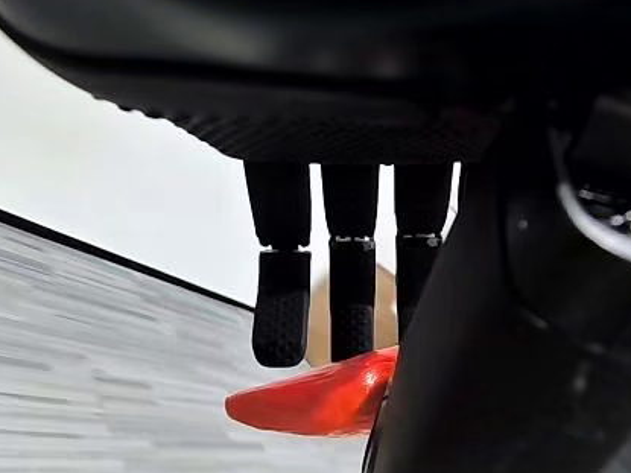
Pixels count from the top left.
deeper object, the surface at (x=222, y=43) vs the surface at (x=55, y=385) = surface at (x=55, y=385)
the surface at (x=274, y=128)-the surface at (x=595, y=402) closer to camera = surface at (x=595, y=402)
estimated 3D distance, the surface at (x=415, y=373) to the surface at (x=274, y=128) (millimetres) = 48
